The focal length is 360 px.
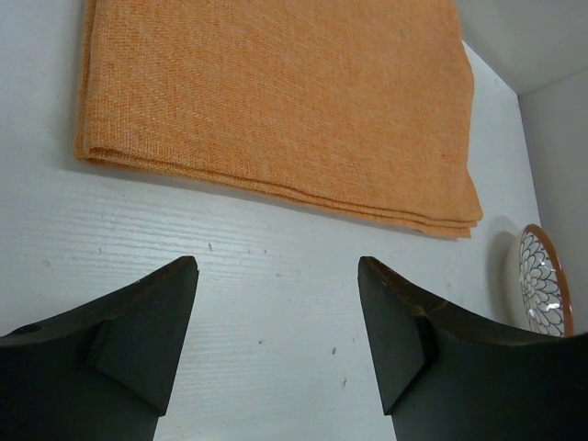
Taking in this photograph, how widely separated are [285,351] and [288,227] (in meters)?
0.091

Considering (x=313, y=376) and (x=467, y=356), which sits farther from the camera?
(x=313, y=376)

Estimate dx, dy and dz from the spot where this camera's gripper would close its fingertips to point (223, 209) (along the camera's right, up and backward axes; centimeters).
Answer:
(-4.4, 2.8, -9.7)

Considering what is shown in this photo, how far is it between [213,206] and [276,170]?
0.050 meters

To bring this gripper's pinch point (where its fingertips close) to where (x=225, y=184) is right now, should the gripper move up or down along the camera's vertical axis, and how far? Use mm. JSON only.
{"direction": "up", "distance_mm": 43}

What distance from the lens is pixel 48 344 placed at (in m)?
0.061

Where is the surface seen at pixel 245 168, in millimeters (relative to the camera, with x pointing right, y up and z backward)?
(-33, 37, -233)

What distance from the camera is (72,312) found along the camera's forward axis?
87 mm

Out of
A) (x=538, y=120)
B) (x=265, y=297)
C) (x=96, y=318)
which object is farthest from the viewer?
(x=538, y=120)

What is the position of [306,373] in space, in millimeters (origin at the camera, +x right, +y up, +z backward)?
(7, -108, -262)

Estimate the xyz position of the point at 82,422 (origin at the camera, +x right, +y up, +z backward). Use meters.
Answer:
(-0.043, -0.039, -0.071)

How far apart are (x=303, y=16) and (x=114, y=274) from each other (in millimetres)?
278

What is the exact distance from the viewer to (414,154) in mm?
388

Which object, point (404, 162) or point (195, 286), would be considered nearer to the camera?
point (195, 286)

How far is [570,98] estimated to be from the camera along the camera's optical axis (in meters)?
0.719

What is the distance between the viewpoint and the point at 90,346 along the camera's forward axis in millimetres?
71

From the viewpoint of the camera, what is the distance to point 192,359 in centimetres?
21.2

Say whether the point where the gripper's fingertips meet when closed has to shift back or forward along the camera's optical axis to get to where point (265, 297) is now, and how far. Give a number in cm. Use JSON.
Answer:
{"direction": "forward", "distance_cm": 10.3}

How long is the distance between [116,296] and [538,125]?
894 millimetres

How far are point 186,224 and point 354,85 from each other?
0.230m

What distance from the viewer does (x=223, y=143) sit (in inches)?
9.16

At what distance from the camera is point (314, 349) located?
0.889 feet

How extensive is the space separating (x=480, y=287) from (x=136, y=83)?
0.454 metres

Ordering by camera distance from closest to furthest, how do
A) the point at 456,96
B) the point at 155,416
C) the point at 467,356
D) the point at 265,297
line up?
the point at 467,356 < the point at 155,416 < the point at 265,297 < the point at 456,96

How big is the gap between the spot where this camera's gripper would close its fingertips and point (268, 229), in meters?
0.119

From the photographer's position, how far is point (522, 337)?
68 millimetres

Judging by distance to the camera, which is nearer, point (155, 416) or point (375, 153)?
point (155, 416)
